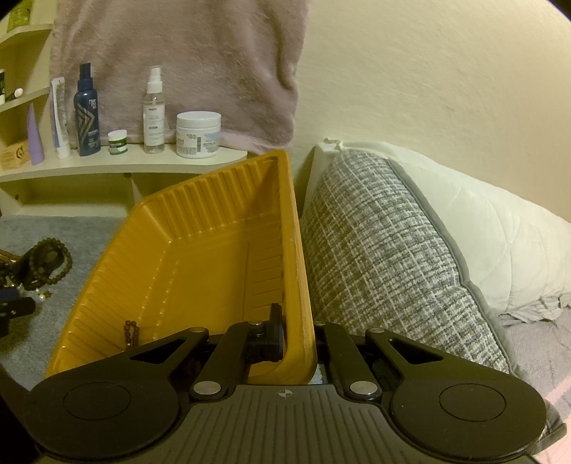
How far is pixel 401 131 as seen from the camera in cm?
43.9

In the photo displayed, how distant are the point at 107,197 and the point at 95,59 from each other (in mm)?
251

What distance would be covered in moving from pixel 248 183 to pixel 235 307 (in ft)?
0.493

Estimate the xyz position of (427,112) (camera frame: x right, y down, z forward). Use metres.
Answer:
(0.272, -0.257, 0.413)

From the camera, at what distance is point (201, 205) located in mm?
288

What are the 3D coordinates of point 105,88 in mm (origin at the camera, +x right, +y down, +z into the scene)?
(-281, -245, 289)

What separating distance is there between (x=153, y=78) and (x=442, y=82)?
1.627 ft

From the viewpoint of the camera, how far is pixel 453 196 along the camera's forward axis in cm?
34.0

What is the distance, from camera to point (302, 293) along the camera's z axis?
0.110m

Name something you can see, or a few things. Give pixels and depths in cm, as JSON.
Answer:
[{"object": "grey woven cushion", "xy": [385, 257], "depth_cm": 21.9}]

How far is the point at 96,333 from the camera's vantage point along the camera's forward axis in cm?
16.1

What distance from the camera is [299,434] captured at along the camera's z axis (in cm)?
4.2

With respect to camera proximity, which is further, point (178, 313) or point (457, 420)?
point (178, 313)

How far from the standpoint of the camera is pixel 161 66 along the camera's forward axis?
11.41 inches

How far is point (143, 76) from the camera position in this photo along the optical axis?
29.3 centimetres

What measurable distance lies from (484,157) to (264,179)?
0.544m

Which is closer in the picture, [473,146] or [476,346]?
[476,346]

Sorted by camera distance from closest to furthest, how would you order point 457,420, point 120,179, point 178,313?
point 457,420
point 178,313
point 120,179
